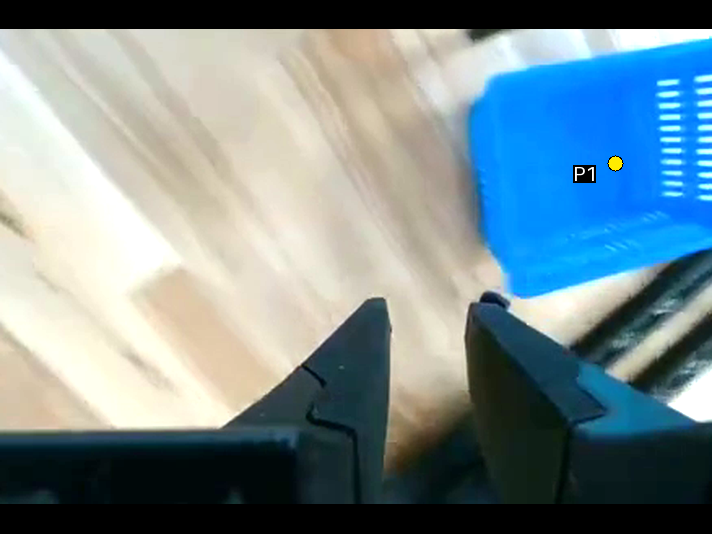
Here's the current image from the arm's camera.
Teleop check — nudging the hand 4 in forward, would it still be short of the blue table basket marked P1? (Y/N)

Y

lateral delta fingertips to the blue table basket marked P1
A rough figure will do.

6 in right

